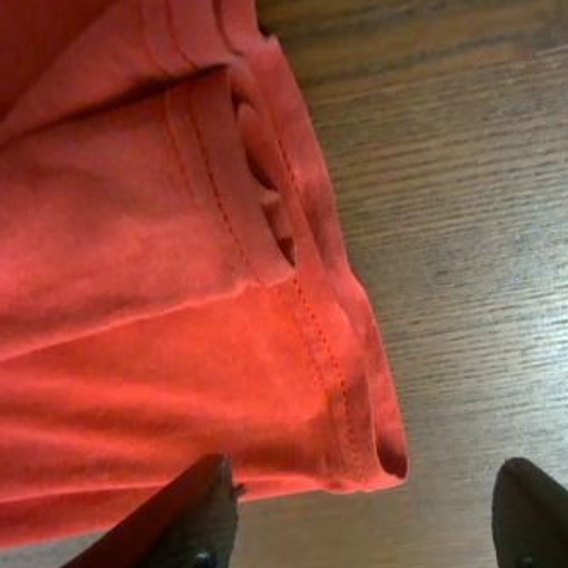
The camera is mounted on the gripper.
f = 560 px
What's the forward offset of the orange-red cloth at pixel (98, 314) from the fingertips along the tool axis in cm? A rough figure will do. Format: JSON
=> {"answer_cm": 6}
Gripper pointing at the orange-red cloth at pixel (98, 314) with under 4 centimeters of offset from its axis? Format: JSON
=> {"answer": false}
